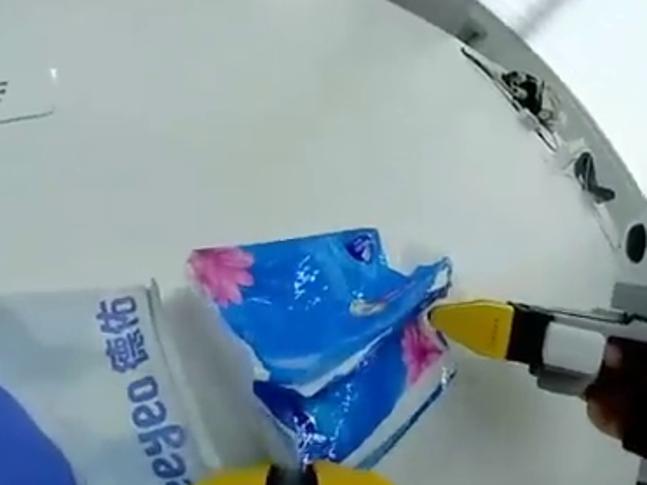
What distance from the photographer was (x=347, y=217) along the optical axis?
0.752 feet

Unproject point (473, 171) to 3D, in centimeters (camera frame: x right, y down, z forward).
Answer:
(16.9, -8.4, 38.8)

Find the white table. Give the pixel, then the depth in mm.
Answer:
[177,79], 225 mm

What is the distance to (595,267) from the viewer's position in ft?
1.787

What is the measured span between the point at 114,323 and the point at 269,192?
11.7 centimetres

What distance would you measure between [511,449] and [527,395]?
0.175 feet

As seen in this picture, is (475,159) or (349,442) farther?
(475,159)

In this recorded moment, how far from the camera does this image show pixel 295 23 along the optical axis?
0.386 metres

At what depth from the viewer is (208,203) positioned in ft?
0.596

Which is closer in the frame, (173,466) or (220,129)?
(173,466)

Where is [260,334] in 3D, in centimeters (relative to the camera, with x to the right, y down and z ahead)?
(-2.0, 3.0, 11.6)

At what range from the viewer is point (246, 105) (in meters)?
0.243

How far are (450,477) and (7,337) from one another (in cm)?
22.1

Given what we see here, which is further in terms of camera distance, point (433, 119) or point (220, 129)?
point (433, 119)

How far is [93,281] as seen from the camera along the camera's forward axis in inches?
5.11

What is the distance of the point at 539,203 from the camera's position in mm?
493

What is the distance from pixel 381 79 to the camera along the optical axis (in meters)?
0.399

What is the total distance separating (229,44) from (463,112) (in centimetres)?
36.3

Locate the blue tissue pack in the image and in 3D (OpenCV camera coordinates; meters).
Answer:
(325, 334), at (0.001, 0.032, 0.128)
